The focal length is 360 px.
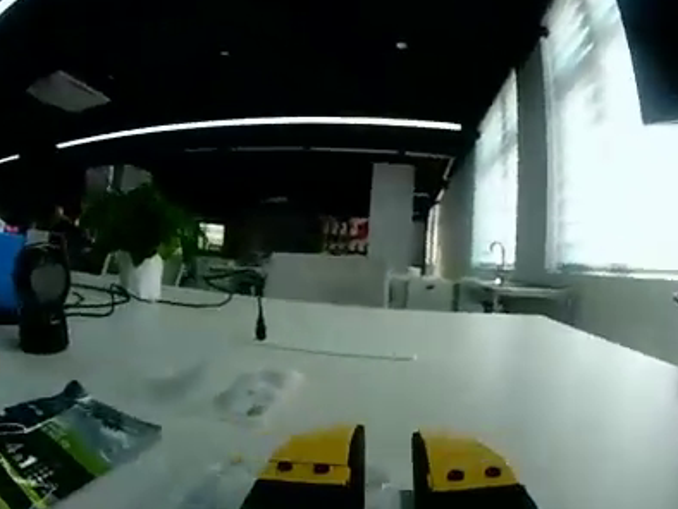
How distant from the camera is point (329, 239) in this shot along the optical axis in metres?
4.82

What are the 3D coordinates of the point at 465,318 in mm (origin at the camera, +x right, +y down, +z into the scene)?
(338, 176, 932)

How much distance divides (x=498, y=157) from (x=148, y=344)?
346.5 centimetres

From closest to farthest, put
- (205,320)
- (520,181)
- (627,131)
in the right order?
(205,320) → (627,131) → (520,181)

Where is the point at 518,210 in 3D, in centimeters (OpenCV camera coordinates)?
(133.4, -33.4, 247.6)

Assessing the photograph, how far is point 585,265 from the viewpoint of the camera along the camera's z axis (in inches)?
58.42

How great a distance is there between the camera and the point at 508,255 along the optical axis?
9.166 ft

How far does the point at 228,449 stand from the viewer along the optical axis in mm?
237

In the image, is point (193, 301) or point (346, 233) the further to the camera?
point (346, 233)

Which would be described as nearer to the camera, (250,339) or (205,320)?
(250,339)

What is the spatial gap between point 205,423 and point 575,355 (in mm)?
568

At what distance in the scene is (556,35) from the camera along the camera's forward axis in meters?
1.75

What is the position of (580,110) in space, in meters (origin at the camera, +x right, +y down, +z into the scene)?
(1.271, -0.796, 1.539)

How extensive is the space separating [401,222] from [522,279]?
2432 millimetres

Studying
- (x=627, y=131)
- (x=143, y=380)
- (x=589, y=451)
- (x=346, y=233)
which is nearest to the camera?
(x=589, y=451)

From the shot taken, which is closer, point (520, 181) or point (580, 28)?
point (580, 28)

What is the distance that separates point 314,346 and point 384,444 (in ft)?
1.09

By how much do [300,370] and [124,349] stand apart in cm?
26.0

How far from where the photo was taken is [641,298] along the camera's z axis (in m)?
0.98

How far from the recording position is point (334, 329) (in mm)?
733

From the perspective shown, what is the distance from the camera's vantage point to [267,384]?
389 millimetres

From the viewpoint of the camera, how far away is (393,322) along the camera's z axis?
0.85m

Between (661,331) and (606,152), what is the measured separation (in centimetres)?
89.8
